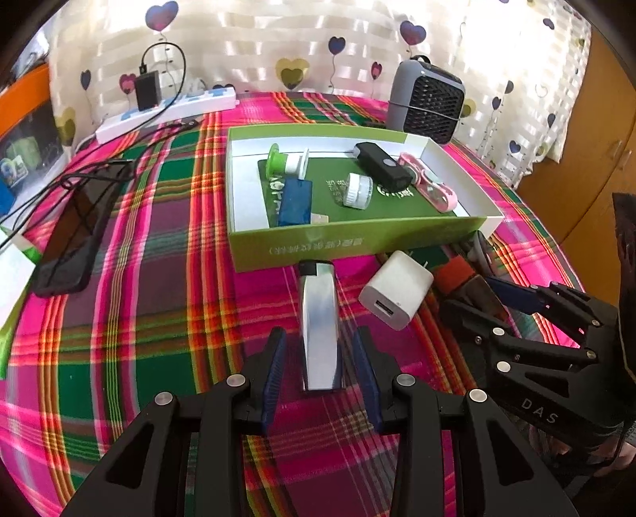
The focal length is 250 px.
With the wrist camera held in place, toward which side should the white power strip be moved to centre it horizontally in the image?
Right.
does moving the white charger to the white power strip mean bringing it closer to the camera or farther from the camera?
Farther.
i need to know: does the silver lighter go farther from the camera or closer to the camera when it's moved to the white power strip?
Farther.
